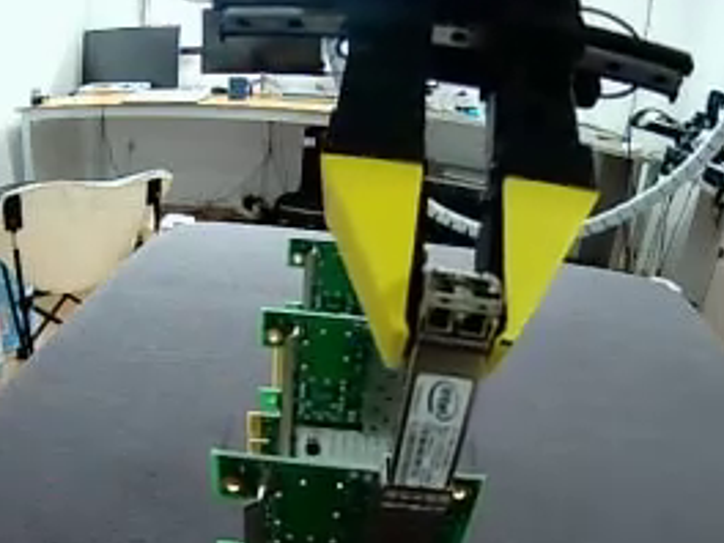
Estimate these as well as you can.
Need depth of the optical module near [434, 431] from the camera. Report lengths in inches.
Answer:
Its depth is about 4.5in.
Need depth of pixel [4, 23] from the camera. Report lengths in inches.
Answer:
Its depth is about 88.1in.
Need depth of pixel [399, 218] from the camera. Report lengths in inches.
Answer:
Its depth is about 5.3in.
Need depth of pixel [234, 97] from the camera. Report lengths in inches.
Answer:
Its depth is about 101.5in.
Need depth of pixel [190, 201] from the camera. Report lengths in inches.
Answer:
Its depth is about 124.2in.
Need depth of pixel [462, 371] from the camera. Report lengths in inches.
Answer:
Its depth is about 4.3in.
